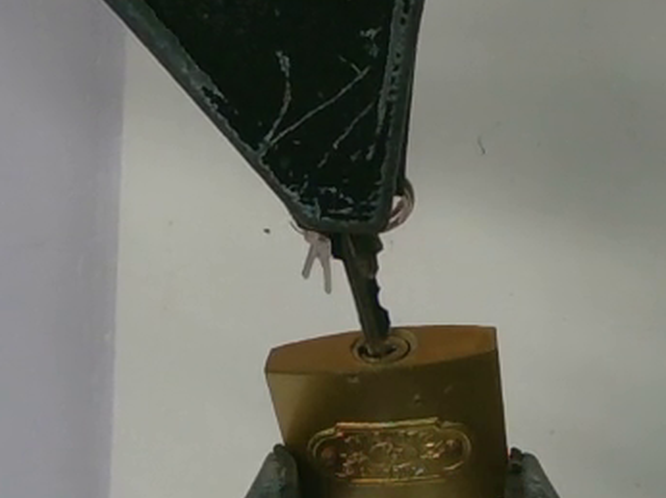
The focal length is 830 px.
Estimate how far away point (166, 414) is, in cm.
67.7
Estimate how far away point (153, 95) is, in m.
0.639
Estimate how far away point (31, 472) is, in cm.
74.0
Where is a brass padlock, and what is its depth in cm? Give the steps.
Position in the image: (389, 418)
Endpoints: (281, 434), (504, 412)
Span in pixels = √((504 - 281)² + (434 - 412)²) = 224 px
True span ≈ 3.5 cm
Distance = focal length · true span / span in pixels = 830 · 3.5 / 224 = 13.0 cm
